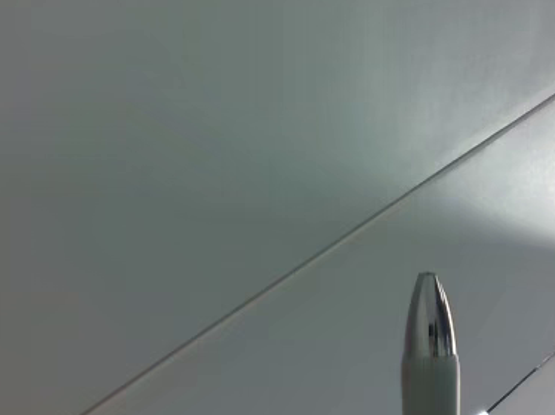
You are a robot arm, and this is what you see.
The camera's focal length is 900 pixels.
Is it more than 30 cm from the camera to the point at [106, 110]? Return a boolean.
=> True
